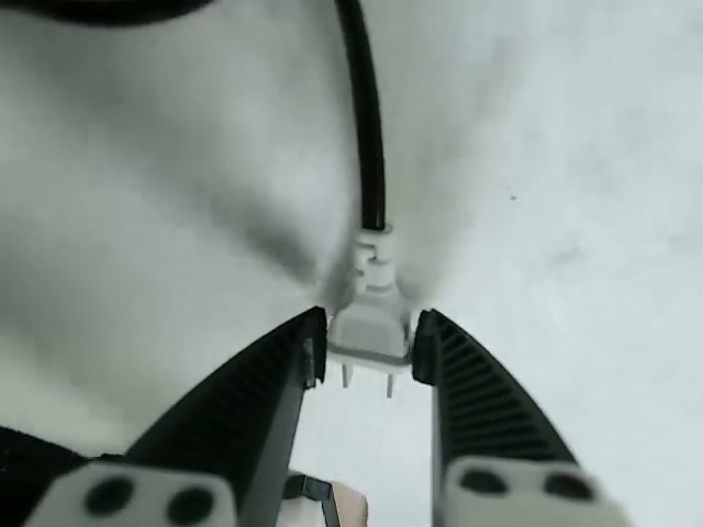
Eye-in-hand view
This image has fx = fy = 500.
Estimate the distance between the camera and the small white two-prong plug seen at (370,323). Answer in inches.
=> 4.8 in.
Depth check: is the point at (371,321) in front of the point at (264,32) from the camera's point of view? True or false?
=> False.
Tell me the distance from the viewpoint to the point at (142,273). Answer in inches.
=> 5.3 in.
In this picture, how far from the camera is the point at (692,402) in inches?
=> 5.4 in.
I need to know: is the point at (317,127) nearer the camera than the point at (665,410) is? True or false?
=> True.
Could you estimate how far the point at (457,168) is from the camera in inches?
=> 3.9 in.
